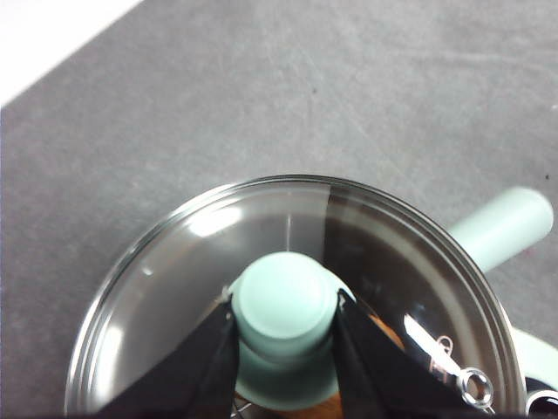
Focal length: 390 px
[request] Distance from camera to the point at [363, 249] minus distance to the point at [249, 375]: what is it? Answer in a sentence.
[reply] The point at [363, 249] sits 0.062 m further back.
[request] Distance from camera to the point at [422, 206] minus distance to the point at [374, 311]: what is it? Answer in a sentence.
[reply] The point at [422, 206] sits 0.194 m further back.
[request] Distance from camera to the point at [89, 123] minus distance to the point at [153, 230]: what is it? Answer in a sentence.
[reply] The point at [89, 123] sits 0.238 m further back.
